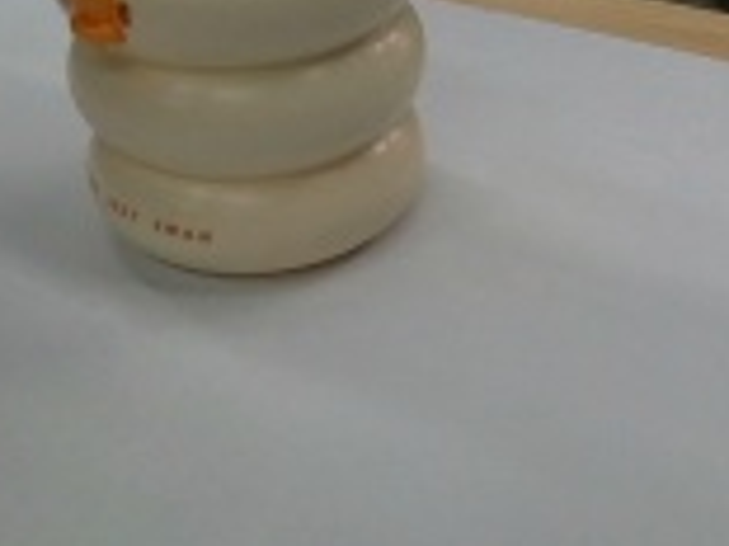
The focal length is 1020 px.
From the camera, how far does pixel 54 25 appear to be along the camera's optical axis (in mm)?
445

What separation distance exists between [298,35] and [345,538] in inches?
4.69

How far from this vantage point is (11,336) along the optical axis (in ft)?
0.910

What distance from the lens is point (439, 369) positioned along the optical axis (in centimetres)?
26.3

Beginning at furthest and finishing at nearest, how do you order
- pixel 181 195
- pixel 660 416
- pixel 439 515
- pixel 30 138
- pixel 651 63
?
1. pixel 651 63
2. pixel 30 138
3. pixel 181 195
4. pixel 660 416
5. pixel 439 515

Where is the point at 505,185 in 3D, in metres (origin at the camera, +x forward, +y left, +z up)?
(0.332, -0.046, 0.028)

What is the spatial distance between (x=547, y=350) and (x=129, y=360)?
0.109m

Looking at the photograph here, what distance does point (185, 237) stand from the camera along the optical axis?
0.923 feet

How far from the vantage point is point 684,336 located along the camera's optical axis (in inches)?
10.66

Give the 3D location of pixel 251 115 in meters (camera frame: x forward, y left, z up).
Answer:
(0.258, 0.029, 0.040)

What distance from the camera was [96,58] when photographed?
0.865ft

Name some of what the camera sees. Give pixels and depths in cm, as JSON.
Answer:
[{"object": "holder", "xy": [242, 63], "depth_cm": 25.0}]

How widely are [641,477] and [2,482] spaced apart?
146mm

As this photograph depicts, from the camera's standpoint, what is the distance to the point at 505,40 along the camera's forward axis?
0.421 metres

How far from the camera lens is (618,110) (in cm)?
37.1

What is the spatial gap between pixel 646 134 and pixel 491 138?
54mm

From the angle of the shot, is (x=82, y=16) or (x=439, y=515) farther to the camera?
(x=82, y=16)

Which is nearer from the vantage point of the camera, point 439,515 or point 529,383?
point 439,515
